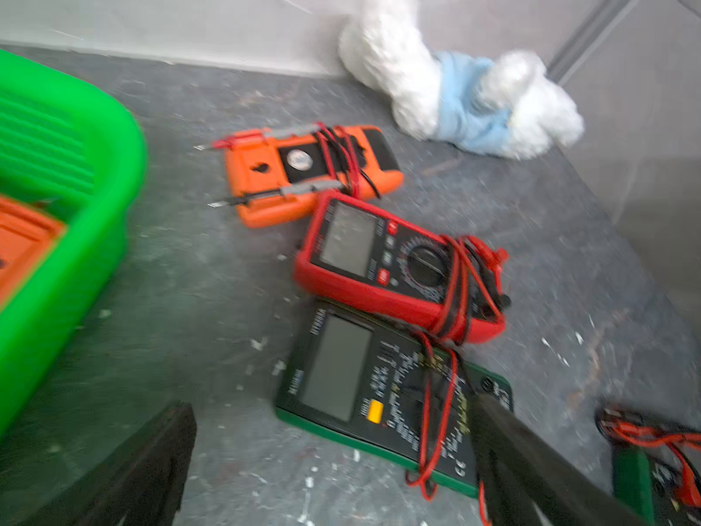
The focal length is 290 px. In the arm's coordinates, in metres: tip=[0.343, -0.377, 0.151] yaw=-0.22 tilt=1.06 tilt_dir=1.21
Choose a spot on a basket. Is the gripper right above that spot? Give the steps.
Basket: pixel (47, 128)
Going straight down, the gripper lands at: (283, 436)
Gap right in the picture ≈ -0.178 m
Gap up in the picture ≈ 0.159 m
Picture right, in the arm's axes = (cos(yaw), sin(yaw)) = (cos(-0.22), sin(-0.22)) = (0.976, -0.218)
Picture up, in the arm's axes = (-sin(yaw), cos(yaw)) = (0.218, 0.976)
Move = gap right · picture right + gap up · picture up = -0.178 · (0.976, -0.218) + 0.159 · (0.218, 0.976) = (-0.139, 0.194) m
Goal = tip + move = (0.343, -0.377) + (-0.139, 0.194) = (0.204, -0.183) m
Distance to move = √((-0.139)² + 0.194²) = 0.239 m
Lined up (within 0.02 m)? 0.239 ≥ 0.02, so no
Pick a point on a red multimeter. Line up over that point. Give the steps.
Red multimeter: pixel (394, 269)
Going straight down, the gripper lands at: (283, 436)
Gap right in the picture ≈ 0.069 m
Gap up in the picture ≈ 0.103 m
Picture right, in the arm's axes = (cos(yaw), sin(yaw)) = (cos(-0.22), sin(-0.22)) = (0.976, -0.218)
Picture up, in the arm's axes = (-sin(yaw), cos(yaw)) = (0.218, 0.976)
Move = gap right · picture right + gap up · picture up = 0.069 · (0.976, -0.218) + 0.103 · (0.218, 0.976) = (0.090, 0.085) m
Goal = tip + move = (0.343, -0.377) + (0.090, 0.085) = (0.433, -0.292) m
Distance to move = √(0.090² + 0.085²) = 0.124 m
Lined up before the move (within 0.02 m)? 0.124 ≥ 0.02, so no
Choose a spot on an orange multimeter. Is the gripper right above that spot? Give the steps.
Orange multimeter: pixel (308, 173)
Going straight down, the gripper lands at: (283, 436)
Gap right in the picture ≈ -0.001 m
Gap up in the picture ≈ 0.192 m
Picture right, in the arm's axes = (cos(yaw), sin(yaw)) = (cos(-0.22), sin(-0.22)) = (0.976, -0.218)
Picture up, in the arm's axes = (-sin(yaw), cos(yaw)) = (0.218, 0.976)
Move = gap right · picture right + gap up · picture up = -0.001 · (0.976, -0.218) + 0.192 · (0.218, 0.976) = (0.041, 0.188) m
Goal = tip + move = (0.343, -0.377) + (0.041, 0.188) = (0.384, -0.189) m
Distance to move = √(0.041² + 0.188²) = 0.192 m
Lined up (within 0.02 m)? 0.192 ≥ 0.02, so no
